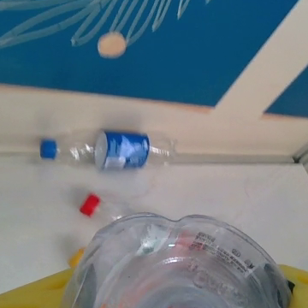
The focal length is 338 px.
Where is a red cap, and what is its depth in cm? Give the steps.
Pixel: (90, 204)
Edges: (85, 214), (96, 195)
Span in the image = sqrt((96 - 85)**2 + (214 - 195)**2) = 22 px
Real span ~ 3.1 cm
Distance from the camera = focal length * real span / span in the image = 338 * 3.1 / 22 = 47.6 cm
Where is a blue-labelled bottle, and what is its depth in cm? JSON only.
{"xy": [115, 150], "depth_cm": 54.0}
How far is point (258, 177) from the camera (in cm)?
75.5
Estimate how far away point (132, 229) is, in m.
0.086
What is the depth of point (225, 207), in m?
0.652
